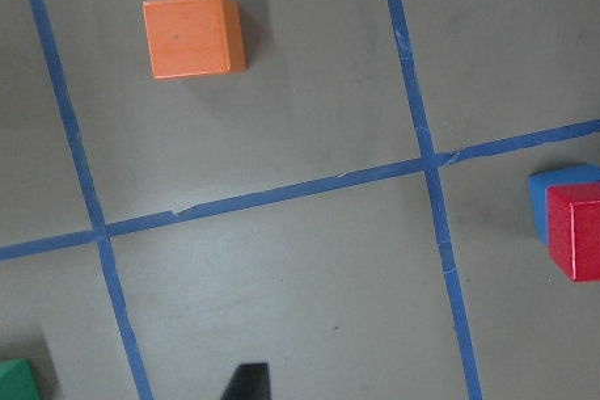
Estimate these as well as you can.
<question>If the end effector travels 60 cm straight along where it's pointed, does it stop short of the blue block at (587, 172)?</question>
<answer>No</answer>
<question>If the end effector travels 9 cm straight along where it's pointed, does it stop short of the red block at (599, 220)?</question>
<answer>Yes</answer>
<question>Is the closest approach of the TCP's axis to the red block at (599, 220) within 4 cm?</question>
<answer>No</answer>
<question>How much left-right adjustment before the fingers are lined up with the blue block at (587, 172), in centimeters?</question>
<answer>12.2 cm to the right</answer>
